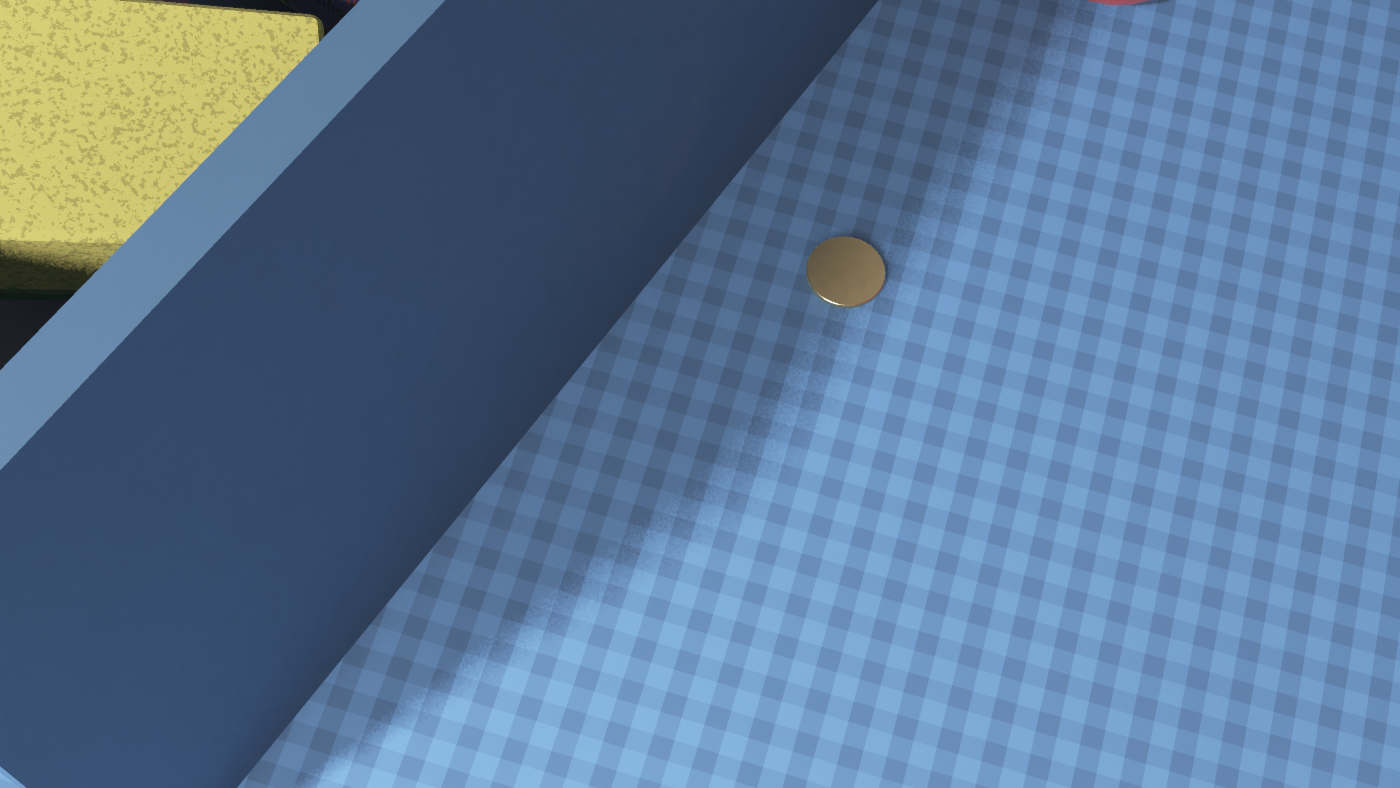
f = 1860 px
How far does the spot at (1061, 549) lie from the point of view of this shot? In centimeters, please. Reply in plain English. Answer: That's 54.6 cm.
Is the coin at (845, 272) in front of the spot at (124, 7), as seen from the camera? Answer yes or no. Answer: no
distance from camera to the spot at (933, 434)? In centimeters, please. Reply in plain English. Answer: 56.0 cm.
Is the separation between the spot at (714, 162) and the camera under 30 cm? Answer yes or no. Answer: no
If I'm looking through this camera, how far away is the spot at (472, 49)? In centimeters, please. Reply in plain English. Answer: Roughly 37.5 cm from the viewpoint.
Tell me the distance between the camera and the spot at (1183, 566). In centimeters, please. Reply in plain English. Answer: I'd say 54.6 cm.
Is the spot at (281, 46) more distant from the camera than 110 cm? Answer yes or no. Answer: no
